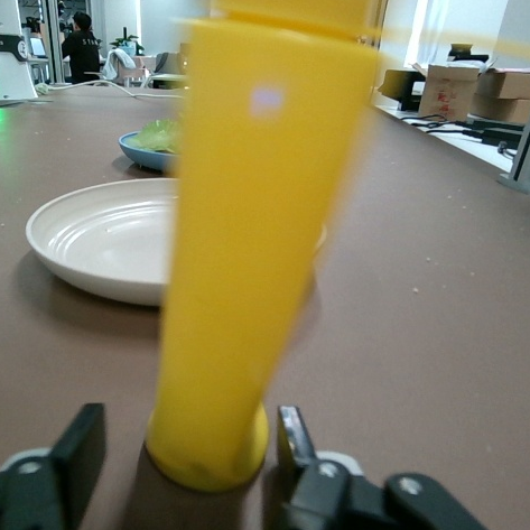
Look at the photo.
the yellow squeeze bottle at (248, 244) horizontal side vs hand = right
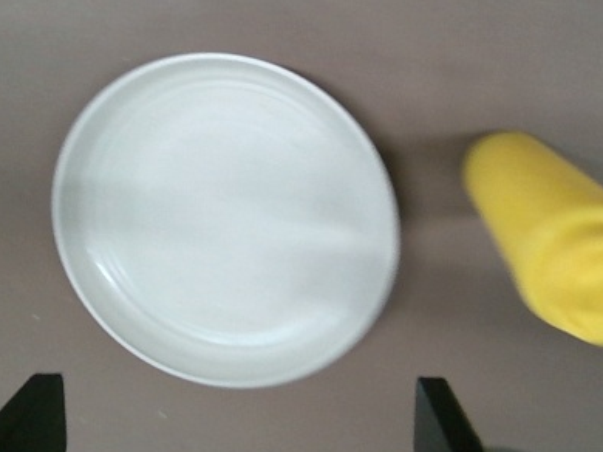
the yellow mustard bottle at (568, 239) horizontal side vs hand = right
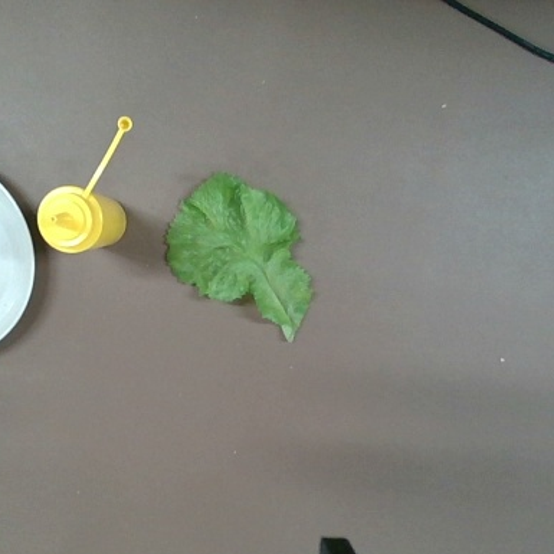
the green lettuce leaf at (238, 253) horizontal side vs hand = right
